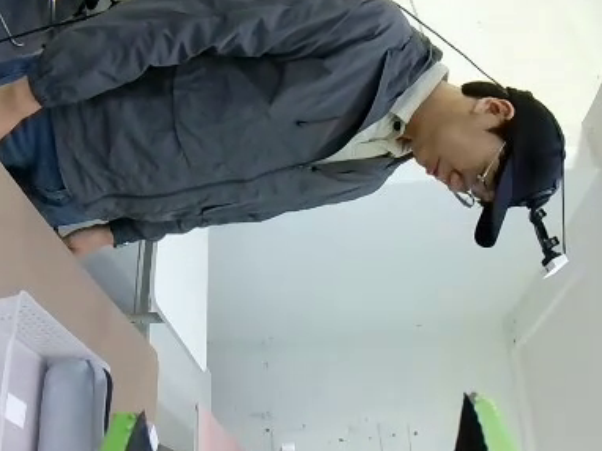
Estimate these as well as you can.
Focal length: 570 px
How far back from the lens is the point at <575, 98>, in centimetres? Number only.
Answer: 320.4
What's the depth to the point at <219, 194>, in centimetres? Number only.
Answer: 92.9
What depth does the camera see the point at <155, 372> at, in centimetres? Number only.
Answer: 127.7
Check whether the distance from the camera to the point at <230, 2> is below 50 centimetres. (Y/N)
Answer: N.
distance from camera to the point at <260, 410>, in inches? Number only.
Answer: 137.8
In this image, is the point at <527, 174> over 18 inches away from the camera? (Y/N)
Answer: Y.
